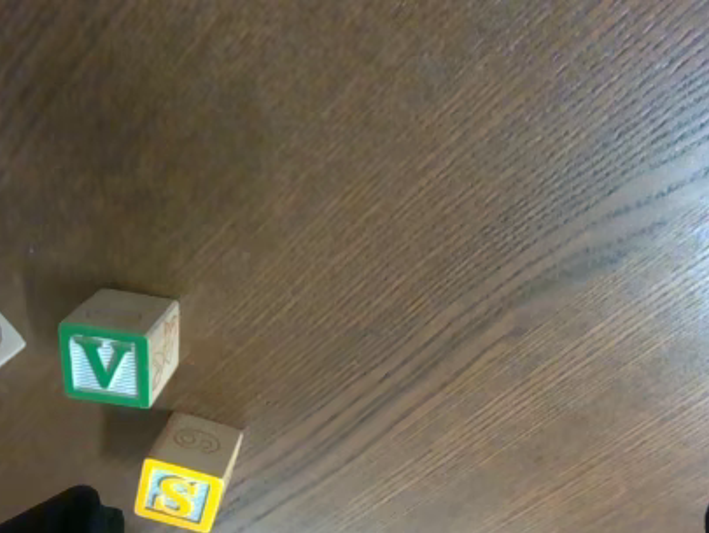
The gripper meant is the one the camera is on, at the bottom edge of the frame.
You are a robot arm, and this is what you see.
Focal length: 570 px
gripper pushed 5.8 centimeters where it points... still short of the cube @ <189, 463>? Yes
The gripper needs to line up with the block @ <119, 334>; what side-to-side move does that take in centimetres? left: 8.8
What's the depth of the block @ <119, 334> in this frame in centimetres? 18.7
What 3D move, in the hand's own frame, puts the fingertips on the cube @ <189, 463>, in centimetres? left: 7.4, down: 6.9 and forward: 9.9
